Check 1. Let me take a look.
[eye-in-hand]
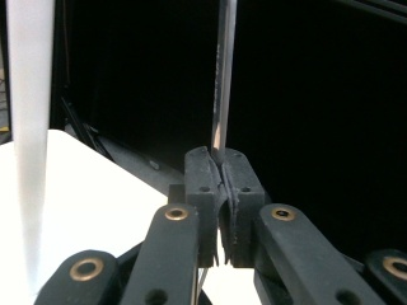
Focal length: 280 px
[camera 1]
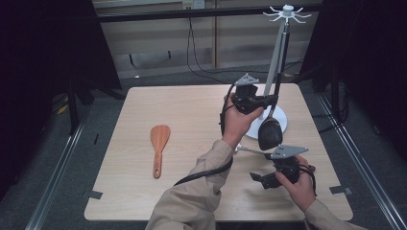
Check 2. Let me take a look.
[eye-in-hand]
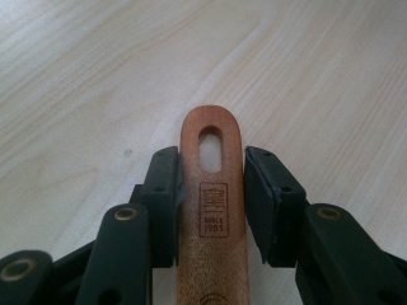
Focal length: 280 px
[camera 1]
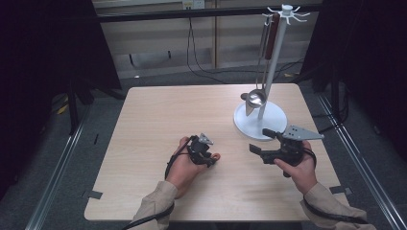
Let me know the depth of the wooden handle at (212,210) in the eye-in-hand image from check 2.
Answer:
Around 8.5 centimetres.
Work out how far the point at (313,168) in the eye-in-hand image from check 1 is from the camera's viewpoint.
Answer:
Approximately 94.5 centimetres.
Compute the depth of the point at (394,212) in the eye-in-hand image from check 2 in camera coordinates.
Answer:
It's about 12.1 centimetres away.
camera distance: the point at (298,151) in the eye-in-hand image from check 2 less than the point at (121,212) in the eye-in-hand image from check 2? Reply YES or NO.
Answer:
NO
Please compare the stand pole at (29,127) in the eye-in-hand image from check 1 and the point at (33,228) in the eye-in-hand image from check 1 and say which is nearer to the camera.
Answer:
The stand pole at (29,127) in the eye-in-hand image from check 1 is closest.
